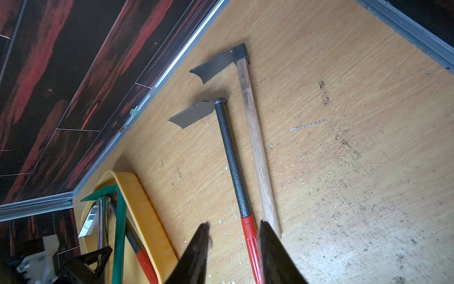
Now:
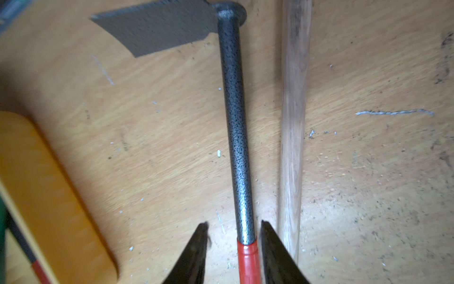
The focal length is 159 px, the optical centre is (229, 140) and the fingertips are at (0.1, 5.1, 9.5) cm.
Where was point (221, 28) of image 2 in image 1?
[216, 108]
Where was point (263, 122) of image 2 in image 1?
[245, 145]
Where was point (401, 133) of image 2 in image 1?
[316, 134]
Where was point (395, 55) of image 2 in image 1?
[300, 97]
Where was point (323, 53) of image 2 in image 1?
[266, 105]
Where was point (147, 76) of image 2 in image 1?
[189, 136]
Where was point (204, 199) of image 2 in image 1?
[222, 198]
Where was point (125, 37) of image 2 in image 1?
[178, 122]
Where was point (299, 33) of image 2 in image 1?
[248, 102]
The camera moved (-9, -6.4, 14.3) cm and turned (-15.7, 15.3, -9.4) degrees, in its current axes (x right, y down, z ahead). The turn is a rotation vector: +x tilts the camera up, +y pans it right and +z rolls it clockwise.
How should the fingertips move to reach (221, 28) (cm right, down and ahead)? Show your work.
Match in image 1: (216, 108)
Lens distortion: small
Without the rotation = (216, 108) rotated by (15.7, -15.3, 9.4) degrees = (178, 49)
Shift in x = 178 − 221 = -43 px
Pixels from centre = 178 − 229 = -51 px
Depth = (focal length × move right − pixels from centre × move ahead) / shift = (159 × (-9) − (-51) × 14.3) / (-43) = (-1431 − (-729.3)) / (-43) = -701.7 / (-43) = 16.3 cm
Right of the camera ≈ -0.9 cm
Down from the camera ≈ -10.7 cm
From the fingertips = (right, down, depth) − fingertips = (-0.9, -10.7, 16.3) − (0.1, 5.1, 9.5) = (-1.0, -15.8, 6.8) cm
Between the fingers? no
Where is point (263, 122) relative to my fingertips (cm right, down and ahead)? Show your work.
Match in image 1: (245, 145)
Lens distortion: small
Without the rotation = (245, 145) rotated by (15.7, -15.3, 9.4) degrees = (205, 100)
Shift in x = 205 − 263 = -58 px
Pixels from centre = 205 − 229 = -24 px
Depth = (focal length × move right − pixels from centre × move ahead) / shift = (159 × (-9) − (-24) × 14.3) / (-58) = (-1431 − (-343.2)) / (-58) = -1087.8 / (-58) = 18.8 cm
Right of the camera = (x − centre x) × depth / focal length = (263 − 229) × 18.8 / 159 = 4.0 cm
Down from the camera = (y − centre y) × depth / focal length = (122 − 140) × 18.8 / 159 = -2.1 cm
From the fingertips = (right, down, depth) − fingertips = (4.0, -2.1, 18.8) − (0.1, 5.1, 9.5) = (3.9, -7.2, 9.3) cm
Between the fingers? no
